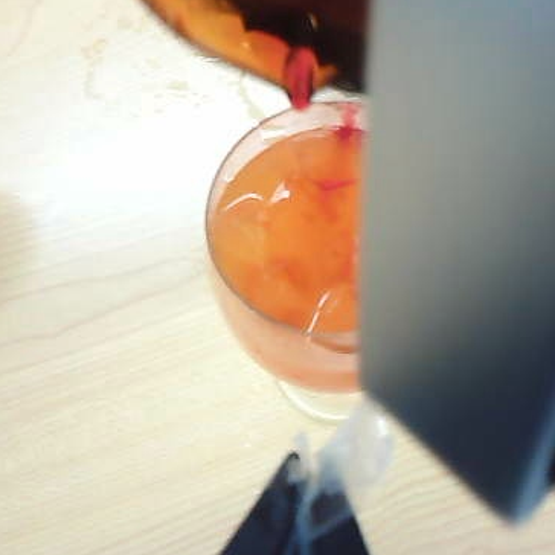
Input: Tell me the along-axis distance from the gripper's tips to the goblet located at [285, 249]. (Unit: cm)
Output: 9.2 centimetres
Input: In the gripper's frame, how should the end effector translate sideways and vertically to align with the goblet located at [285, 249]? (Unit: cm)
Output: Left: 1.5 centimetres; down: 2.1 centimetres
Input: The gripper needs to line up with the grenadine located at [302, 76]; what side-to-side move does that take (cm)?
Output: Left: 0.5 centimetres
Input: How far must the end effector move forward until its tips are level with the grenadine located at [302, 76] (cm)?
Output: 5.8 centimetres
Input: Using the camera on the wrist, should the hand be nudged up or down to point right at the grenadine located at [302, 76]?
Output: Up
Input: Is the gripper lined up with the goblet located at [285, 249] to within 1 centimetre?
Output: No
